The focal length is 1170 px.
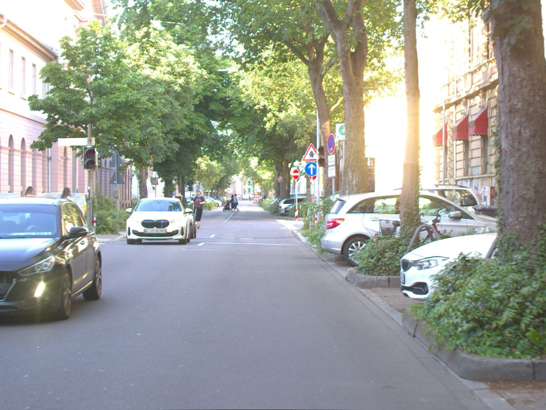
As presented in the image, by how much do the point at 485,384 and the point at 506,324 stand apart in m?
0.81

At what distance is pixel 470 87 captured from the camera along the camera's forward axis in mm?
46623

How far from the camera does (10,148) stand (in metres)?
54.7

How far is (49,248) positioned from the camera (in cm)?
1383

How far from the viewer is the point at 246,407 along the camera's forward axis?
8277 mm

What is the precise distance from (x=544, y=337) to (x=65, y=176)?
60158 millimetres

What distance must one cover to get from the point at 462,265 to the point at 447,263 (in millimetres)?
2201

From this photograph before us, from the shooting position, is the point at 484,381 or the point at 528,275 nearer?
the point at 484,381

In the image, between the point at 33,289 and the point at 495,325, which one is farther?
the point at 33,289

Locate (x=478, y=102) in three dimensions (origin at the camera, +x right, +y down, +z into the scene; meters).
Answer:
(7.80, -3.87, 44.56)

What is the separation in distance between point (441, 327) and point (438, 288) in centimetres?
284

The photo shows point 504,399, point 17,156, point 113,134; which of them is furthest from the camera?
point 17,156

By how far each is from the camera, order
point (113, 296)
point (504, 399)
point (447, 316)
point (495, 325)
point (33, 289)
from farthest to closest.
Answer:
point (113, 296) → point (33, 289) → point (447, 316) → point (495, 325) → point (504, 399)

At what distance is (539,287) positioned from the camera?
9.94 meters

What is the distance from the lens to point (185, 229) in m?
34.8

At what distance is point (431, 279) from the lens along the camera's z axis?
1420 centimetres

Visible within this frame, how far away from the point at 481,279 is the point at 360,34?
17163mm

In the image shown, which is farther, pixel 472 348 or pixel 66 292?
pixel 66 292

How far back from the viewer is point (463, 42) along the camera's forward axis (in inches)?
1867

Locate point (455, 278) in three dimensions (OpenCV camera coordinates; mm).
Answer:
(1824, 731, 11737)

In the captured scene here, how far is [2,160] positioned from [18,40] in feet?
22.9

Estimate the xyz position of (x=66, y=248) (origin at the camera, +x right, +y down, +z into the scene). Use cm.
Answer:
(-247, 52, 1391)

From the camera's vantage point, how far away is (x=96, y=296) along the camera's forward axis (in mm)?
16419
